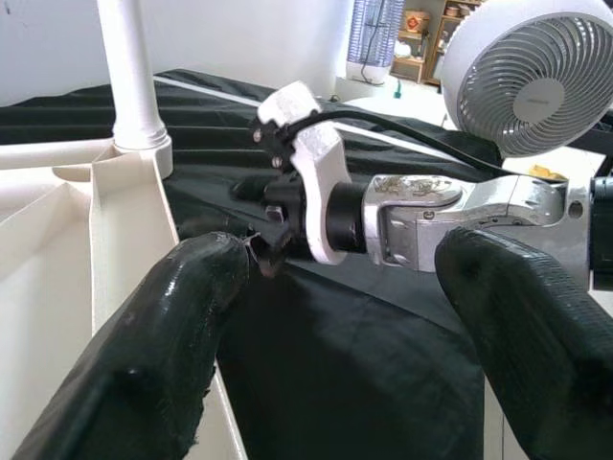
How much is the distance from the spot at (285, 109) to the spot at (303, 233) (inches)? 3.1 inches
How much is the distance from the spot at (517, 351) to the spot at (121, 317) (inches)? 2.7 inches
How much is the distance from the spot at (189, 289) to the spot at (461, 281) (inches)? 2.3 inches
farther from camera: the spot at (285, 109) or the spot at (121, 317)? the spot at (285, 109)
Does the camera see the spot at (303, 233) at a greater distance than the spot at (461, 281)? yep
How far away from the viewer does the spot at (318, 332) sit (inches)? 12.2 inches
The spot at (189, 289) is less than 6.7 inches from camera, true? yep
